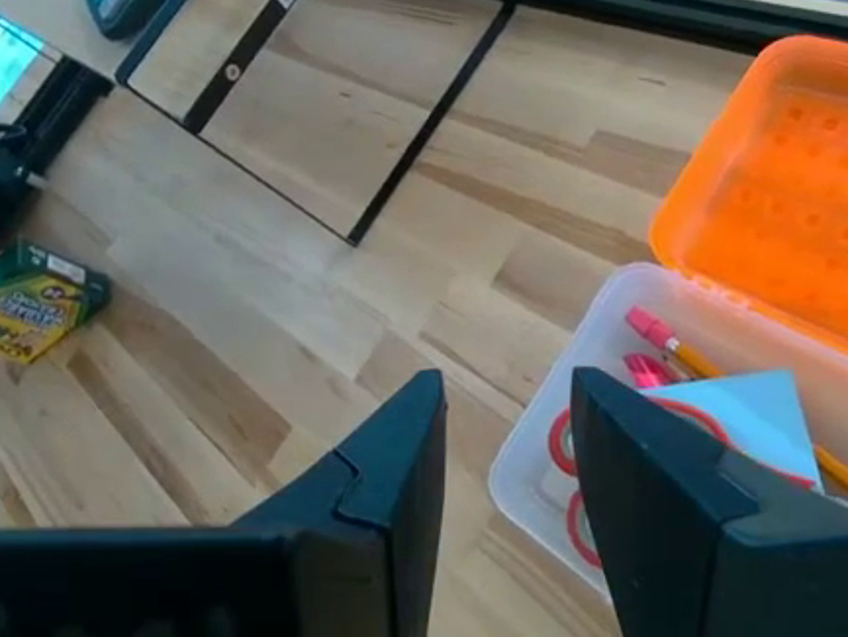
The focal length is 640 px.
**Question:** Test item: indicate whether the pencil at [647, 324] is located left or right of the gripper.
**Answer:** right

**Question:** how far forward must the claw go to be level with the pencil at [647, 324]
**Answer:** 7.3 in

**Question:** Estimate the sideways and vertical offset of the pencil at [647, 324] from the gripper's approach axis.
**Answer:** 3.1 in to the right, 2.7 in down

